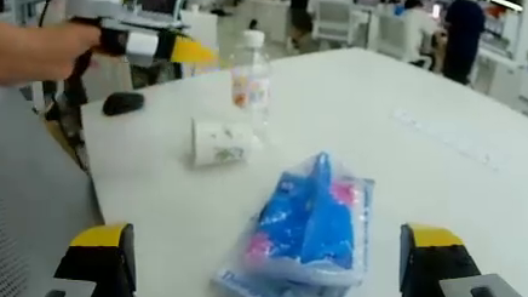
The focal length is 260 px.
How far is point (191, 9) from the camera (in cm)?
225.6
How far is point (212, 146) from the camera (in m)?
0.33
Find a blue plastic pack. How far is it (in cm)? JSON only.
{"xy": [309, 238], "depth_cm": 19.3}
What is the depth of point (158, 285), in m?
0.19
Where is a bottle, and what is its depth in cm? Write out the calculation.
Location: (250, 64)
Endpoints: (231, 87), (269, 87)
Size in pixels = 269 - 231 = 38 px
Actual size ~ 5.8 cm
Depth = focal length * actual size / size in pixels = 260 * 5.8 / 38 = 39.7 cm
